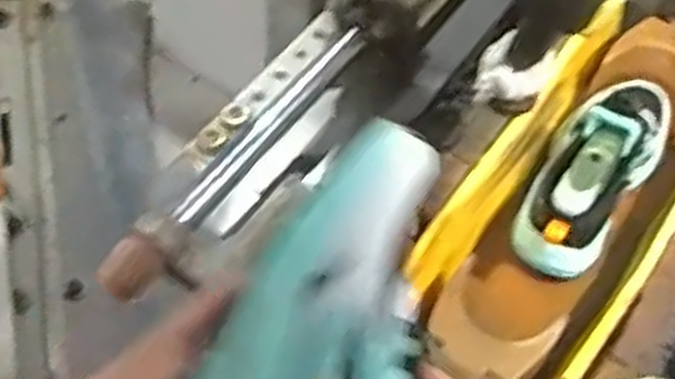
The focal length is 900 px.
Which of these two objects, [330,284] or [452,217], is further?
[452,217]

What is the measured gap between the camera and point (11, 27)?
3.711 feet

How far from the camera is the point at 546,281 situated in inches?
30.22

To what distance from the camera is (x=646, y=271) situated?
691 millimetres

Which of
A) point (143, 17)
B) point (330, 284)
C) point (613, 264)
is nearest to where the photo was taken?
point (330, 284)

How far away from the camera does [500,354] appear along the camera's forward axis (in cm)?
65.6

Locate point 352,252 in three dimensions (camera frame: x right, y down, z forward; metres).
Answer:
(0.006, 0.025, 0.356)

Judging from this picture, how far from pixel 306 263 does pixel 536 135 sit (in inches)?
20.00

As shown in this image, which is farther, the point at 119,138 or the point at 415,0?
the point at 119,138

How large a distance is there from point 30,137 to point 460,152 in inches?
21.14

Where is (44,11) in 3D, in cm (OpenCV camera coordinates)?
(-36.8, -22.4, 114.3)

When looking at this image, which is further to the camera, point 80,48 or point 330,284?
point 80,48

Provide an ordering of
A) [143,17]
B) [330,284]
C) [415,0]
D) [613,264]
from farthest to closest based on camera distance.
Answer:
[143,17], [613,264], [415,0], [330,284]

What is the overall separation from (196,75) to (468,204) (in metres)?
0.477

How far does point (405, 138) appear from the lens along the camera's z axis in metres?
0.372

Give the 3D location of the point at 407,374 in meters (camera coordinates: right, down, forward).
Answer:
(0.028, 0.075, 0.363)

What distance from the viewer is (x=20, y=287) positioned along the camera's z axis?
3.023 ft

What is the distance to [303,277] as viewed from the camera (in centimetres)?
35.3

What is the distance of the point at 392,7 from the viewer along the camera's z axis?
0.715 m

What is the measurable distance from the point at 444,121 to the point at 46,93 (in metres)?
0.545

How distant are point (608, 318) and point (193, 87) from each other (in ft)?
1.940

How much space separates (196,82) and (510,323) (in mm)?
517

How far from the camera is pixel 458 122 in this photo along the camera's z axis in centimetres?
75.0
